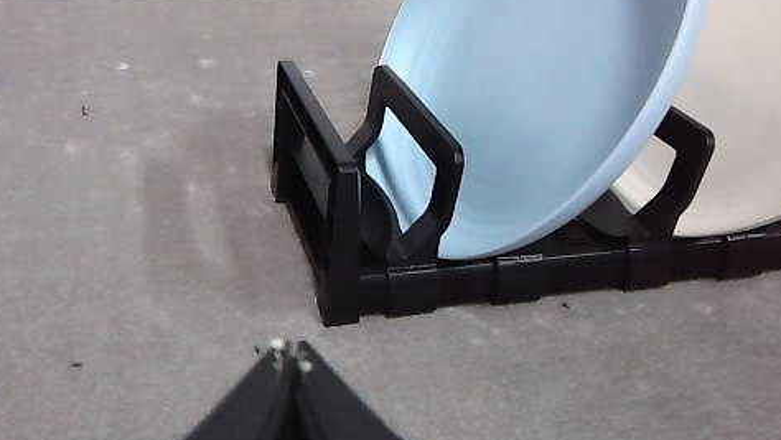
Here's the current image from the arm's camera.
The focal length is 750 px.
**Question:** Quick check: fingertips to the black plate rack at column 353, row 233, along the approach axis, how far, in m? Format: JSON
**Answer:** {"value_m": 0.167}

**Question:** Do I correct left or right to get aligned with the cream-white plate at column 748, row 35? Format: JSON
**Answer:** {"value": "right"}

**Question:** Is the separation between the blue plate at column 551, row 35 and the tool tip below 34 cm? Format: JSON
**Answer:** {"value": true}

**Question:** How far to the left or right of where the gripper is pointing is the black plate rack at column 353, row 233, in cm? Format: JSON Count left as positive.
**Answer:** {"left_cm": -2.6}

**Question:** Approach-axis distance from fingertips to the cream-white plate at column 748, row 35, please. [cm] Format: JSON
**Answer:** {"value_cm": 27.3}

